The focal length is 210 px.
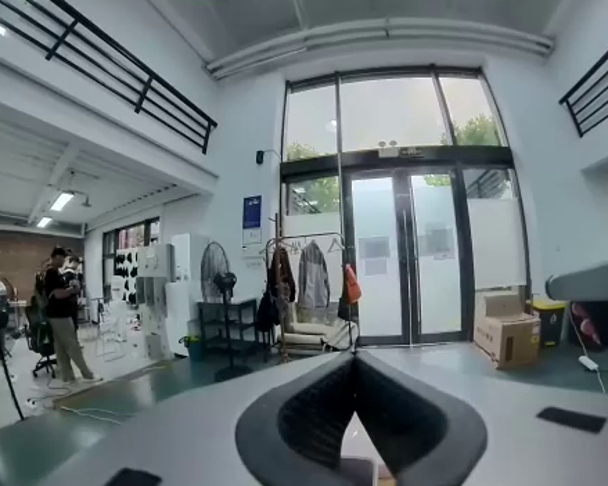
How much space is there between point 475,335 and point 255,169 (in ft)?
12.090

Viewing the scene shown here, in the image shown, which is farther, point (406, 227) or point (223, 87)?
point (223, 87)

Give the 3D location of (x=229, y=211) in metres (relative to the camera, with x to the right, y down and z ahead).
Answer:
(-1.089, -0.461, 3.051)

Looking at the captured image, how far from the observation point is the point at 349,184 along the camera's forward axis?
2817 mm

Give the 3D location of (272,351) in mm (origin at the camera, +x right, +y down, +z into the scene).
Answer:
(-462, 1407, 2589)

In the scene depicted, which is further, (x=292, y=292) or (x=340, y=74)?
(x=340, y=74)

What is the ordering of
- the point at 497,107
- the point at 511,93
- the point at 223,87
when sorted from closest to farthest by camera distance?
1. the point at 511,93
2. the point at 497,107
3. the point at 223,87

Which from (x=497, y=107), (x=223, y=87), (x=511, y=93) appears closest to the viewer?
(x=511, y=93)

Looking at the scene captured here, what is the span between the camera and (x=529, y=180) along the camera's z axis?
5.638ft

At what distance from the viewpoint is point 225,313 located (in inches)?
83.21

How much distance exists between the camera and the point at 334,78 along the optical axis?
3157 mm

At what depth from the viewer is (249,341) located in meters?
2.637

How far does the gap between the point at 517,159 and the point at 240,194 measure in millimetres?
4103

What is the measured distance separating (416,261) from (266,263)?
1936 mm

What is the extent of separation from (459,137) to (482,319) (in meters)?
2.623

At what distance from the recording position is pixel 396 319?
237.2 centimetres

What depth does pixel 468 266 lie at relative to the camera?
211.4cm

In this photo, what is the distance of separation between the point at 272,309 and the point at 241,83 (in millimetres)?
3923

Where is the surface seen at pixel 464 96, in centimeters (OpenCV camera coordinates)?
(252.9, -257.5, 243.2)

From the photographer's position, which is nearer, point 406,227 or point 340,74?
point 406,227

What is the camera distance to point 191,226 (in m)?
3.272

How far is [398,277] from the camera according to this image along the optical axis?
2.440 m

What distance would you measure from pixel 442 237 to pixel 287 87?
3.644m
